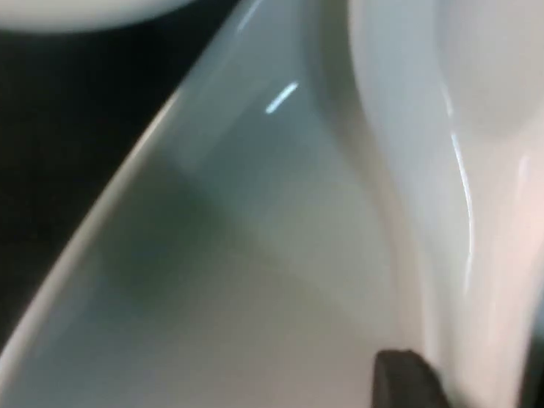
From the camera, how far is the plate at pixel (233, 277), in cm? approx. 12.8 centimeters
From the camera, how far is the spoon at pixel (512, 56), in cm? approx. 12.2 centimeters
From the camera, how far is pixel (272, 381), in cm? approx. 13.2 centimeters
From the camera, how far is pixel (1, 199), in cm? approx. 12.0 centimeters
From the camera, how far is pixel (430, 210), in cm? approx. 12.4 centimeters
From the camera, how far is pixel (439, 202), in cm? approx. 12.4 centimeters
